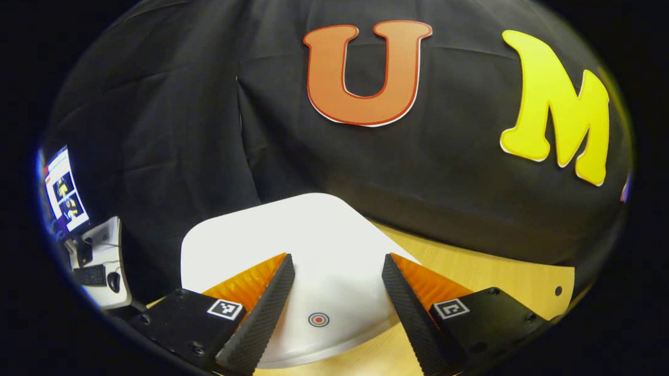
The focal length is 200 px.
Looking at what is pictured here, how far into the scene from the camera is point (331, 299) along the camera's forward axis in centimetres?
12.2

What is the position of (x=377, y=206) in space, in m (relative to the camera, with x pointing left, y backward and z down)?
(-0.078, -0.357, 0.040)

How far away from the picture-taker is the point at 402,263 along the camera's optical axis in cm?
12.4

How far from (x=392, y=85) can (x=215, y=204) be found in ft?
1.985

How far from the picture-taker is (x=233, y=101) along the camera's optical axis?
0.447 metres

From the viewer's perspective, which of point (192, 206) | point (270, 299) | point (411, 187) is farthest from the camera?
point (192, 206)

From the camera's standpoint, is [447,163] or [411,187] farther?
[411,187]

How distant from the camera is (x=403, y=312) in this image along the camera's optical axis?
0.290 ft

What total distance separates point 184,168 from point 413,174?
0.570m

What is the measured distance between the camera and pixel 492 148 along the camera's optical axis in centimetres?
20.7

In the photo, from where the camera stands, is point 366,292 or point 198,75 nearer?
point 366,292

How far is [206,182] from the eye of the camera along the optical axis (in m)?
0.507

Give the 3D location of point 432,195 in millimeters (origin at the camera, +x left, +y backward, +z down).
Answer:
(-157, -290, 16)

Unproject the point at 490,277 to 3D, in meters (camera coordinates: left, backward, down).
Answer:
(-0.310, -0.266, 0.212)

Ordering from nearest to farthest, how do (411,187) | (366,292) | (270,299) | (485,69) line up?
(270,299) < (366,292) < (485,69) < (411,187)

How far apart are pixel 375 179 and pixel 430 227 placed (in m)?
0.141

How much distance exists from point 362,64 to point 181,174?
54.4 cm

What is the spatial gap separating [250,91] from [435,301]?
536mm

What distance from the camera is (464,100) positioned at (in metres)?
0.205

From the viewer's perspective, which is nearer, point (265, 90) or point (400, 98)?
point (400, 98)

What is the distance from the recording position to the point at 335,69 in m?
0.285

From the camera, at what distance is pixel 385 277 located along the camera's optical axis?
0.430 ft

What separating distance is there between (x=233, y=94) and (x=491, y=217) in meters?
0.666
